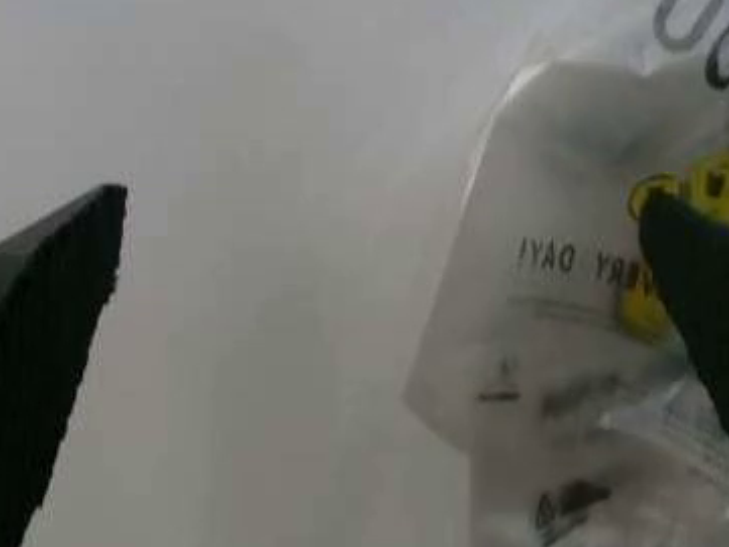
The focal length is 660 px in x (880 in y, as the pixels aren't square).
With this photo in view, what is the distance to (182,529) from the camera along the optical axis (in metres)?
0.469

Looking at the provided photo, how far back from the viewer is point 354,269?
17.78 inches

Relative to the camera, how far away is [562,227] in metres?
0.437

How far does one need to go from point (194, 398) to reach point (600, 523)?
30.4 cm

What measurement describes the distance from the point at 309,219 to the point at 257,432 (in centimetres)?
12.0

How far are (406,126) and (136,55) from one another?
0.182m

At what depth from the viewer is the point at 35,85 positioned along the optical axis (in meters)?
0.402

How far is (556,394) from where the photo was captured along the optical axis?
0.466 metres

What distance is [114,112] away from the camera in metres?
0.412

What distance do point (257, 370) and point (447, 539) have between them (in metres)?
0.171

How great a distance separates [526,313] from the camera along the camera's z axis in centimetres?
44.6

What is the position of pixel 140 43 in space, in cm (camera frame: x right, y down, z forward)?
(-14.5, -11.2, 40.6)

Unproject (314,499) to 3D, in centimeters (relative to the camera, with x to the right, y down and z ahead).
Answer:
(-3.7, 12.1, 47.8)

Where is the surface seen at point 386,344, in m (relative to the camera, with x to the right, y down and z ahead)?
(0.015, 0.036, 0.463)

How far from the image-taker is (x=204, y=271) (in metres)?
0.438

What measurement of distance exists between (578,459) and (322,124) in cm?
25.6

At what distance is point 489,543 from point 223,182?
0.865 feet

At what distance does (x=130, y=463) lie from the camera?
45.5 cm
